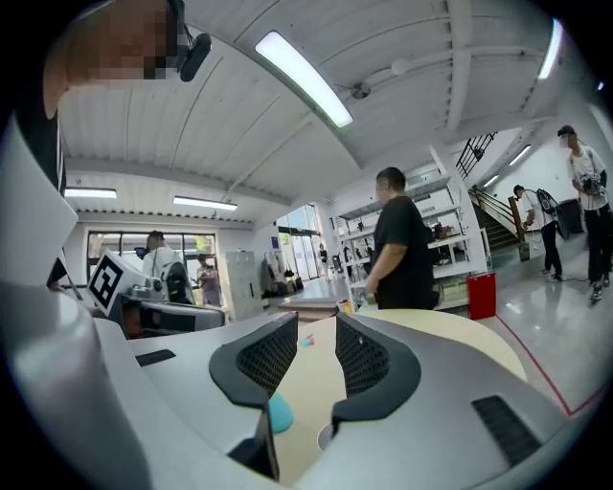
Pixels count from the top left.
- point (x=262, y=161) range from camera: 2080 mm
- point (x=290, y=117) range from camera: 1408 mm
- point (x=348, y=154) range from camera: 2056 mm
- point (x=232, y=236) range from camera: 4157 mm
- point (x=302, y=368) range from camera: 433 mm
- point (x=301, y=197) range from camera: 3437 mm
